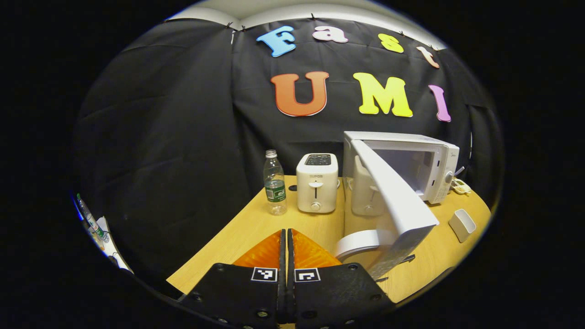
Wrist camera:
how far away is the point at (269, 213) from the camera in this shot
Roughly 42.4 cm.
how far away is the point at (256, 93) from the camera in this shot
Roughly 66.5 cm.
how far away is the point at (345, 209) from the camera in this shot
Roughly 39.1 cm.
